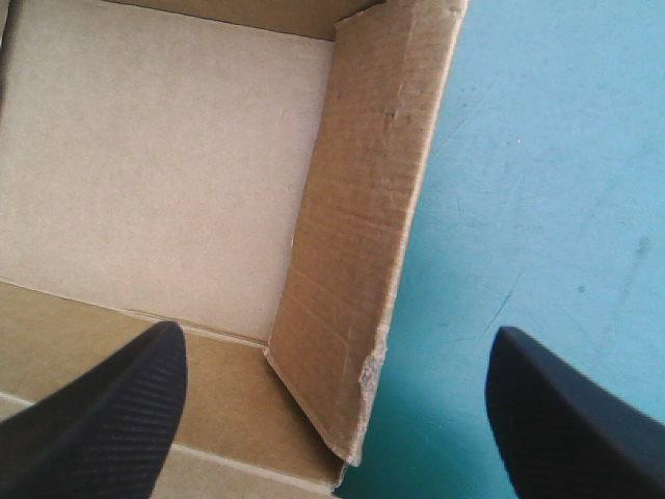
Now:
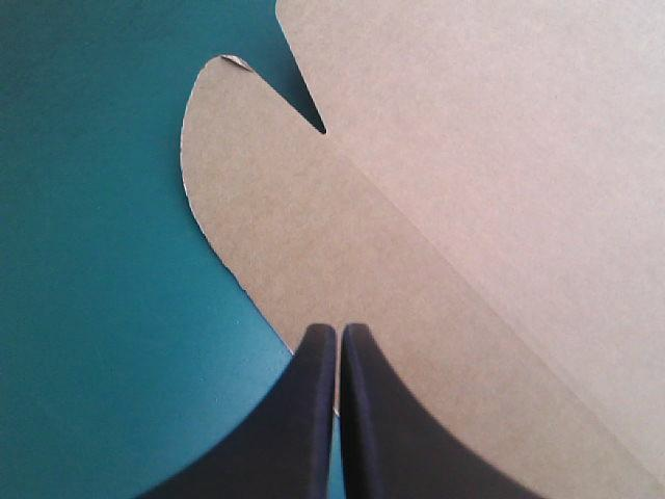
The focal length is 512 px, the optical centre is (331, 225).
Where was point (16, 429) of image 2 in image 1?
out of view
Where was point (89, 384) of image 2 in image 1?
out of view
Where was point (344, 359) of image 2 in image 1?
on the gripper
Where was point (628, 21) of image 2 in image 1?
out of view
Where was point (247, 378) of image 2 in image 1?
out of view
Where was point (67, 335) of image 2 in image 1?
out of view
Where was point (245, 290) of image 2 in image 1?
out of view
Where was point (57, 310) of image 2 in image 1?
out of view
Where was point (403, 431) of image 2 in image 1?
on the gripper
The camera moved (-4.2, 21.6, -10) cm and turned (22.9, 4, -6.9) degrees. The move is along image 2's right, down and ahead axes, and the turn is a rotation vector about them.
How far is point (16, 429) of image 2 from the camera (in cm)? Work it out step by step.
Match in image 1: out of view, so can't triangulate
Depth ~ 27.6 cm
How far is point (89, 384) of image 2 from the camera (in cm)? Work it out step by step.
Match in image 1: out of view, so can't triangulate
Depth ~ 28.6 cm
